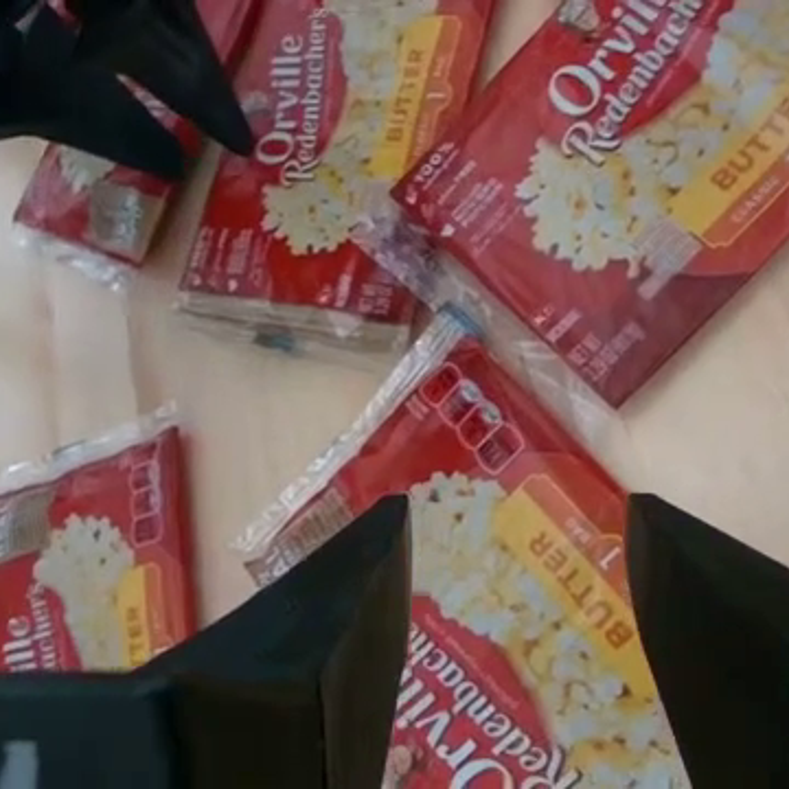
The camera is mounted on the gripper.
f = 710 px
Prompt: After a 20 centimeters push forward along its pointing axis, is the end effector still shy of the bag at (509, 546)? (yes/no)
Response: No

